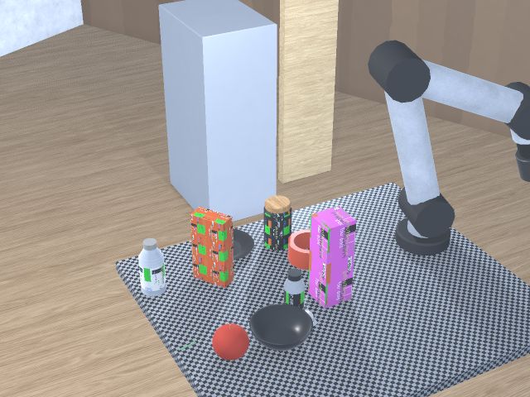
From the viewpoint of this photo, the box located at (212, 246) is 1.9 metres away.
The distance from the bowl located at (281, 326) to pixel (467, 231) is 1.9 metres.
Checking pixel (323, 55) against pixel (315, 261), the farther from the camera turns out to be pixel (323, 55).
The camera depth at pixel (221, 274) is 1.9 metres.
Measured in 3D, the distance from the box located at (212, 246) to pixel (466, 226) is 1.9 metres.
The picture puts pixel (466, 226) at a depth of 3.5 metres.
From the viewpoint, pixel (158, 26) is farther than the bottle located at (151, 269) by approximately 3.4 metres.
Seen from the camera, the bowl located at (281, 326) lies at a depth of 1.8 metres.
